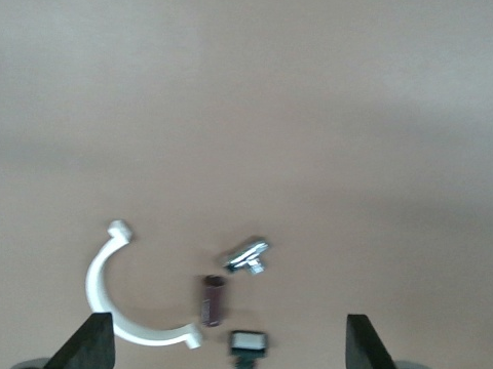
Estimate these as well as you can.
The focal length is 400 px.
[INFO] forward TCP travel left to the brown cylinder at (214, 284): 13.4 in
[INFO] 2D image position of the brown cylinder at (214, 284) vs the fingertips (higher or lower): higher
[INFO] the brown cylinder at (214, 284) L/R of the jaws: left
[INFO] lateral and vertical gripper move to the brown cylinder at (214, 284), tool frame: left by 1.7 in, then down by 3.7 in
